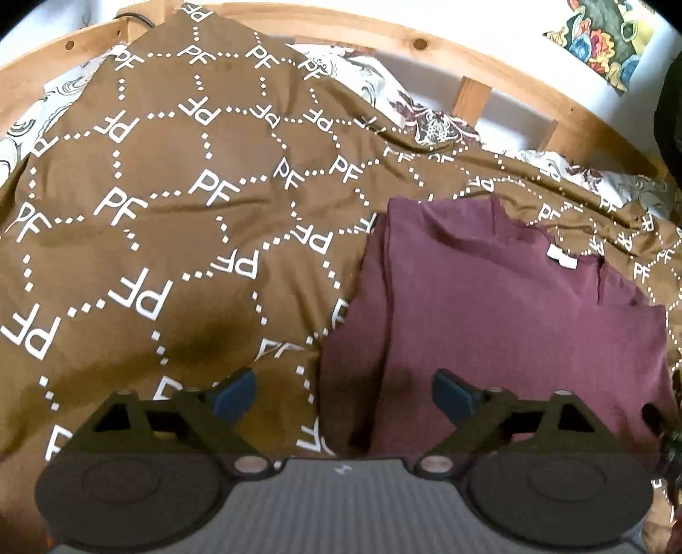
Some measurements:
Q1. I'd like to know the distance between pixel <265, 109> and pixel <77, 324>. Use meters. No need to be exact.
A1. 0.25 m.

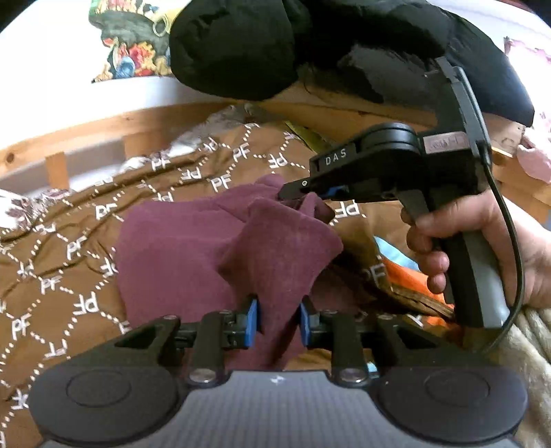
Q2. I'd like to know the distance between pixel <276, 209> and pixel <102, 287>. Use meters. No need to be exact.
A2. 0.25 m.

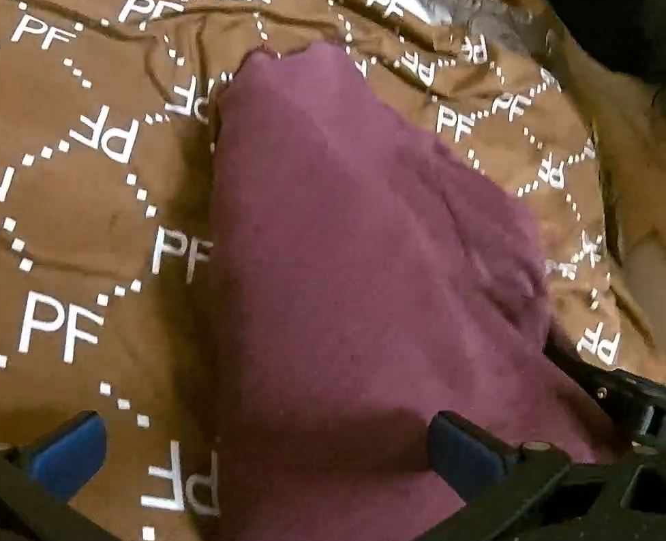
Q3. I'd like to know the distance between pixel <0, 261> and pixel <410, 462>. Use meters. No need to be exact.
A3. 0.16 m.

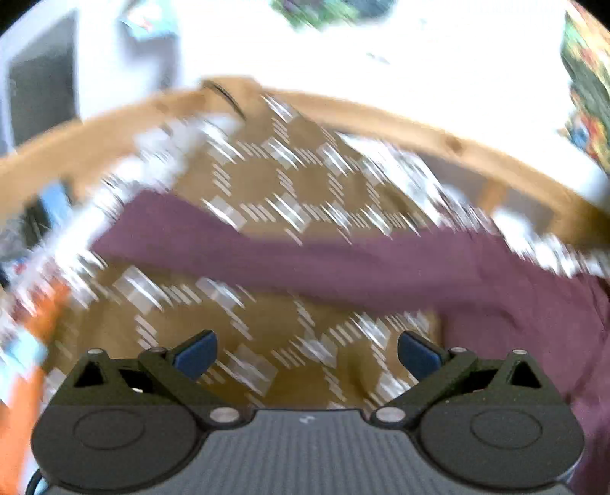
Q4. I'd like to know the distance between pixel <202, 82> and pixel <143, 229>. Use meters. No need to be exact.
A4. 0.36 m.

